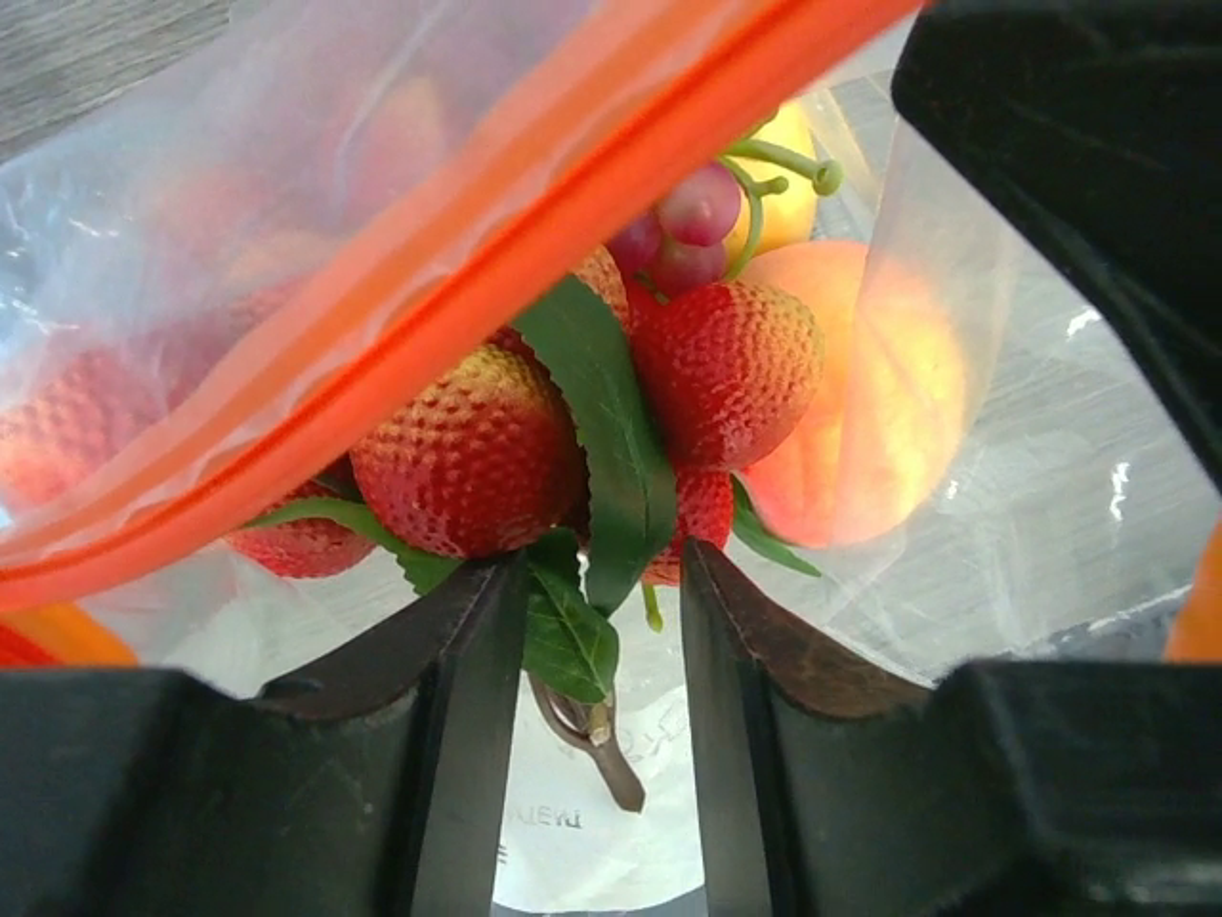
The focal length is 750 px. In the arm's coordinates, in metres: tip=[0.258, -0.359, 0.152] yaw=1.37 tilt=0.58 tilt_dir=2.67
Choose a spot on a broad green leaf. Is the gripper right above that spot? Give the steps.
Broad green leaf: at (625, 430)
Going straight down, the gripper lands at: (600, 547)
Error right in the picture ≈ 0.003 m
Error up in the picture ≈ 0.027 m
Picture right, in the arm's axes = (cos(yaw), sin(yaw)) = (cos(1.37), sin(1.37)) = (0.199, 0.980)
Picture up, in the arm's axes = (-sin(yaw), cos(yaw)) = (-0.980, 0.199)
Move = error right × picture right + error up × picture up = 0.003 × (0.199, 0.980) + 0.027 × (-0.980, 0.199) = (-0.026, 0.008) m
Target = tip + move = (0.258, -0.359) + (-0.026, 0.008) = (0.232, -0.351) m
Length of the move = √((-0.026)² + 0.008²) = 0.027 m
Lined up (within 0.02 m)? 0.027 ≥ 0.02, so no
